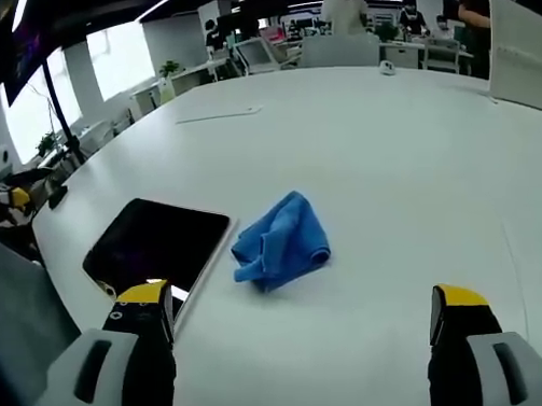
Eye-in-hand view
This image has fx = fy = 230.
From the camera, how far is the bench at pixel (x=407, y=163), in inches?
11 inches
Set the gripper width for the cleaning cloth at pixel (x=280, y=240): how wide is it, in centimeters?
8 centimeters
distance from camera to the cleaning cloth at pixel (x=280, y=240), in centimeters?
18 centimeters
